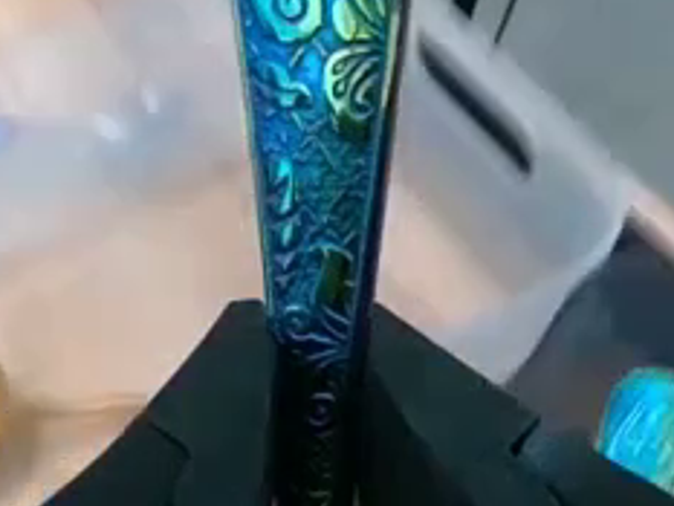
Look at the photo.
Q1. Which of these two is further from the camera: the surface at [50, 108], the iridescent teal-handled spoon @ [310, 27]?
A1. the surface at [50, 108]

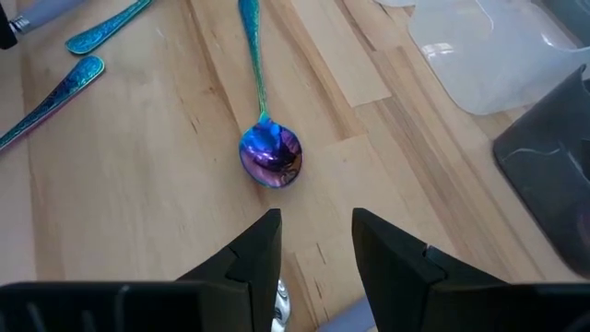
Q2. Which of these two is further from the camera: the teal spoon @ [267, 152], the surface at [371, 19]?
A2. the surface at [371, 19]

